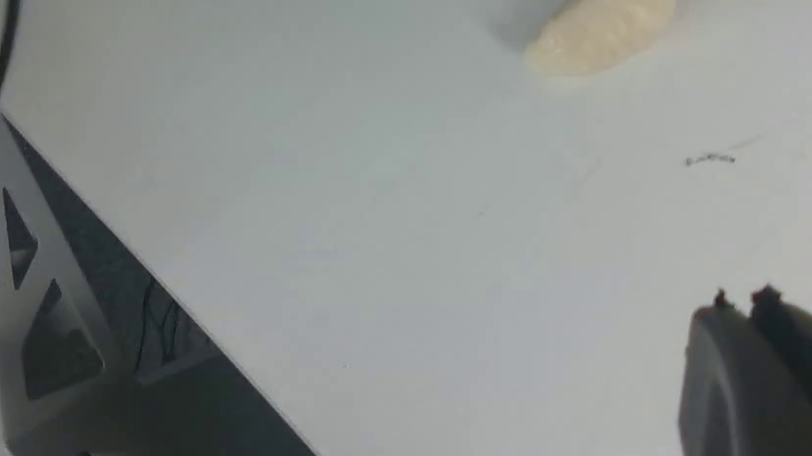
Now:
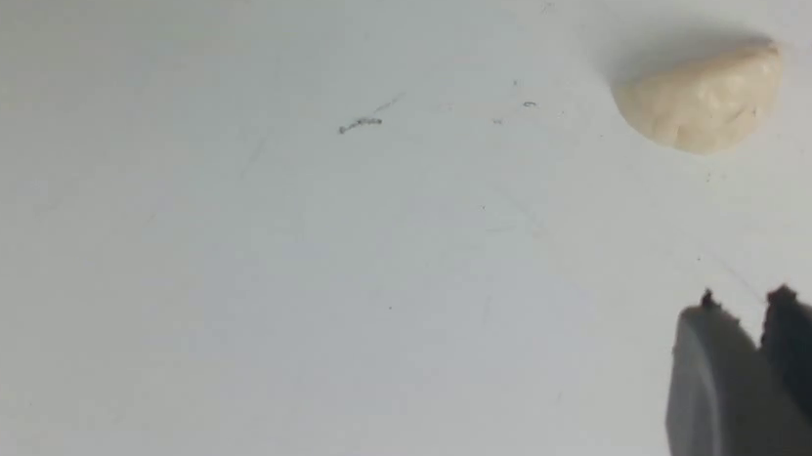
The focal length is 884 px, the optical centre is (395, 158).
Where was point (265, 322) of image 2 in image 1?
[574, 341]
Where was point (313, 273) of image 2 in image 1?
[632, 303]
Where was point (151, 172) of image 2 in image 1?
[484, 168]
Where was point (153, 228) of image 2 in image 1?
[478, 223]
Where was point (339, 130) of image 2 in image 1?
[685, 160]
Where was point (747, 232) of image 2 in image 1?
out of view
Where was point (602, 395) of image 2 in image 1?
out of view
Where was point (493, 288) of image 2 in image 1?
out of view
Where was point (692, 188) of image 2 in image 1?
out of view
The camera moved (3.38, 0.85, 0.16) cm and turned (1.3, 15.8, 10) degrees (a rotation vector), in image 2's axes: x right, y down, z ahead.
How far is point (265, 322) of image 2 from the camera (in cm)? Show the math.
Same point in image 1: (574, 341)
Lens distortion: small
Without the rotation = (574, 341) rotated by (-1.3, -15.8, -10) degrees = (359, 346)
Parallax in x = 359 - 265 = 94 px
Pixels from centre = 359 - 395 = -36 px
Depth = (focal length · move right - pixels from centre · move ahead) / parallax = (884 · 3.38 - (-36) · 0.16) / 94 = (2987.92 - (-5.76)) / 94 = 2993.68 / 94 = 31.8 cm
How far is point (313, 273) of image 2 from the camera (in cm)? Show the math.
Same point in image 1: (632, 303)
Lens distortion: small
Without the rotation = (632, 303) rotated by (-1.3, -15.8, -10) degrees = (407, 297)
Parallax in x = 407 - 313 = 94 px
Pixels from centre = 407 - 395 = 12 px
Depth = (focal length · move right - pixels from centre · move ahead) / parallax = (884 · 3.38 - 12 · 0.16) / 94 = (2987.92 - 1.92) / 94 = 2986 / 94 = 31.8 cm
